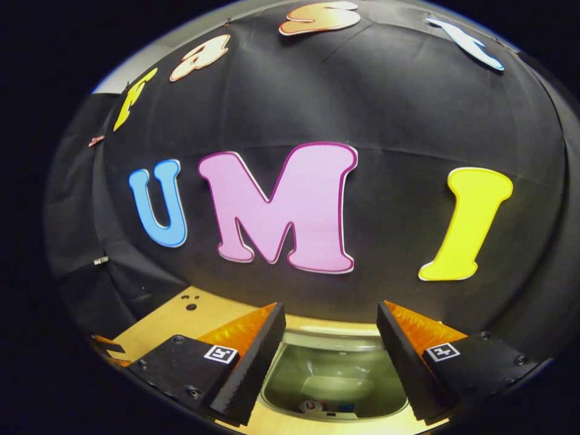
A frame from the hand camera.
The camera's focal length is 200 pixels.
- point x=228, y=252 depth: 490 millimeters.
- range to point x=209, y=286: 677 millimeters.
- point x=337, y=318/point x=414, y=353 farther from lens: Point x=337, y=318.
- point x=337, y=318–point x=228, y=252 distance: 378 millimeters.
